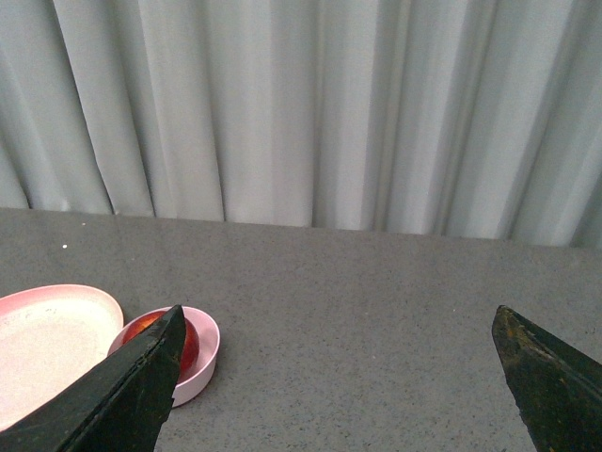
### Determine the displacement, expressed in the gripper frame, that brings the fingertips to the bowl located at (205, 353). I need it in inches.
4.6 to the left, then 10.3 down, then 8.7 forward

